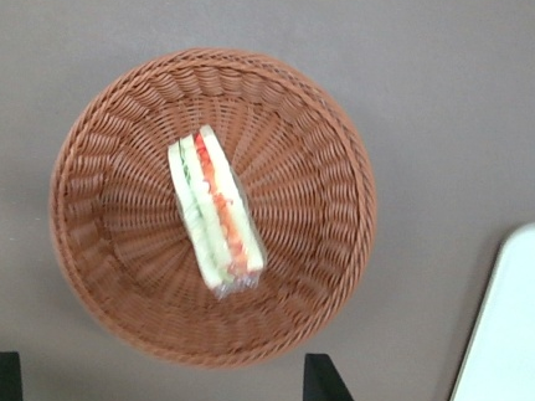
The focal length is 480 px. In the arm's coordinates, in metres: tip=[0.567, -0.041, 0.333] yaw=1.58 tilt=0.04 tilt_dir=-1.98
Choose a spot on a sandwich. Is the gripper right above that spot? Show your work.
Sandwich: at (216, 212)
Spot straight below the gripper: (195, 229)
Gap right in the picture ≈ 0.017 m
Gap up in the picture ≈ 0.013 m
Picture right, in the arm's axes = (cos(yaw), sin(yaw)) = (cos(1.58), sin(1.58)) = (-0.009, 1.000)
Picture up, in the arm's axes = (-sin(yaw), cos(yaw)) = (-1.000, -0.009)
Move = gap right × picture right + gap up × picture up = 0.017 × (-0.009, 1.000) + 0.013 × (-1.000, -0.009) = (-0.013, 0.017) m
New position = tip + move = (0.567, -0.041) + (-0.013, 0.017) = (0.554, -0.024) m
Distance to move = √((-0.013)² + 0.017²) = 0.021 m
Lined up (within 0.02 m)? 0.021 ≥ 0.02, so no
